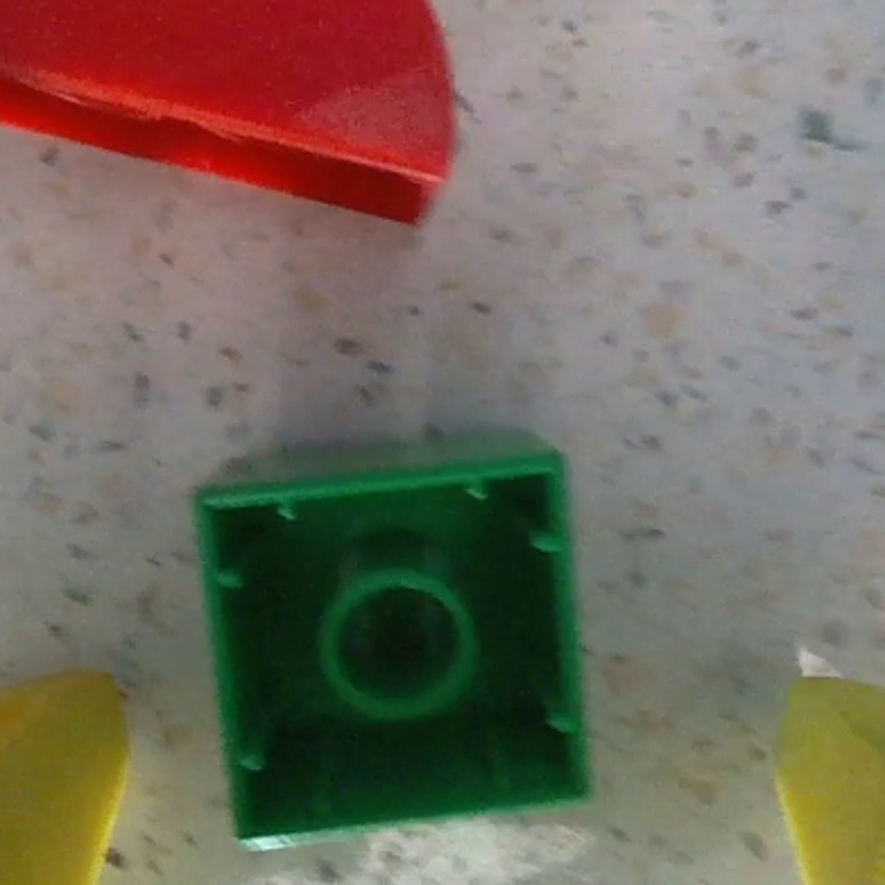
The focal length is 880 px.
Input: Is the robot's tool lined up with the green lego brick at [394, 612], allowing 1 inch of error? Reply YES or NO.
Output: YES
